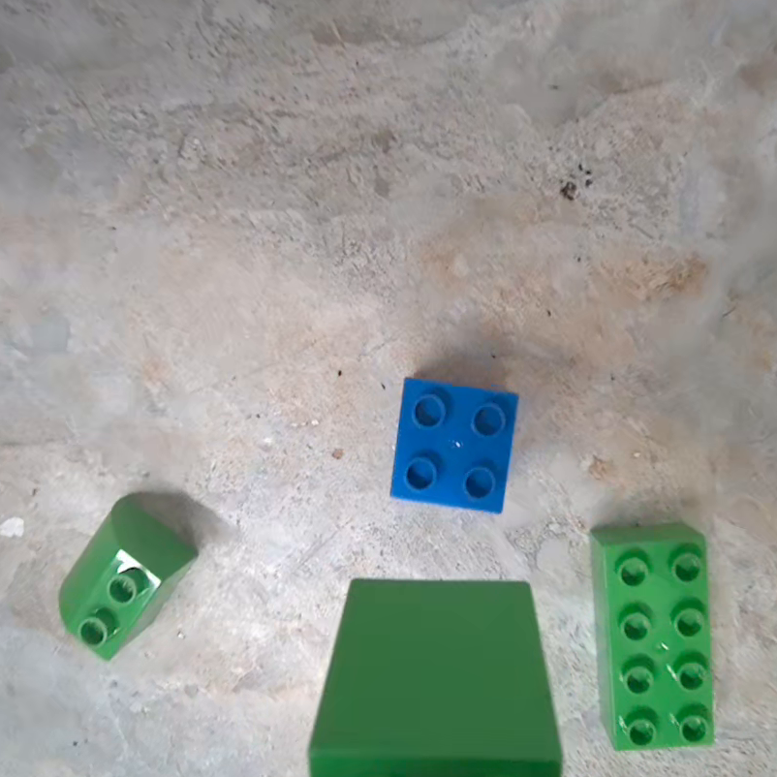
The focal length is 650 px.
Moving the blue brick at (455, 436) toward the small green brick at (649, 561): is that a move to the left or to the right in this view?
right

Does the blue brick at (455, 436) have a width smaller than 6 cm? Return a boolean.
true

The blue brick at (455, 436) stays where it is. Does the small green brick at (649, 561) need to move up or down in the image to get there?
up

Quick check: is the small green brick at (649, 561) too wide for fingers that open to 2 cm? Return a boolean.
true

